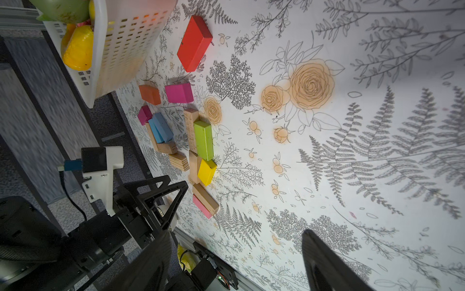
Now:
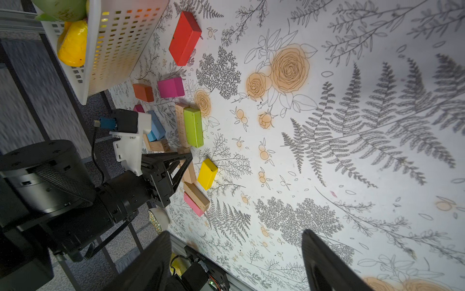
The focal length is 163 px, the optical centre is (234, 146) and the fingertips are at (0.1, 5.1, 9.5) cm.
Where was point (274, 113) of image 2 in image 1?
[291, 128]
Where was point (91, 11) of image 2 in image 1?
[97, 21]
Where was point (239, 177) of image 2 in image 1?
[250, 186]
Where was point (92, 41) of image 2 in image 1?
[98, 51]
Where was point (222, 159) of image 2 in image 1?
[233, 168]
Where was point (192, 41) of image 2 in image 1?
[202, 47]
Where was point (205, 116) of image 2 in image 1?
[215, 123]
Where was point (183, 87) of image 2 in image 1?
[192, 92]
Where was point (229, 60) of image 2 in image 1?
[242, 69]
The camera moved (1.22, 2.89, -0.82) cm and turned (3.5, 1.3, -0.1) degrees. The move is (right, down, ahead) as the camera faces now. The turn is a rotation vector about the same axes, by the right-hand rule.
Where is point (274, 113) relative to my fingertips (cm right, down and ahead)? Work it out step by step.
In image 1: (291, 128)
Lens distortion: small
With the camera's turn undone = (291, 128) rotated by (-3.5, -1.3, 0.1) degrees = (287, 138)
Disparity in y = 138 - 113 = 25 px
Pixels from centre = 138 - 146 = -8 px
Depth = (focal length * move down - pixels from centre * move ahead) / disparity = (163 * 2.89 - (-8) * (-0.82)) / 25 = (471.07 - 6.56) / 25 = 464.51 / 25 = 18.6 cm
Right of the camera ~ 4.5 cm
Down from the camera ~ -3.6 cm
Offset = (right, down, depth) - fingertips = (4.5, -3.6, 18.6) - (0.1, 5.1, 9.5) = (4.4, -8.7, 9.1) cm
Between the fingers? no
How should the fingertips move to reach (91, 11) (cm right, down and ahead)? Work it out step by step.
In image 1: (97, 21)
Lens distortion: small, but non-square pixels can throw off triangulation
Depth by eye ~ 16.1 cm
Right of the camera ~ -14.2 cm
Down from the camera ~ -12.4 cm
Offset = (right, down, depth) - fingertips = (-14.2, -12.4, 16.1) - (0.1, 5.1, 9.5) = (-14.3, -17.5, 6.6) cm
Between the fingers? no
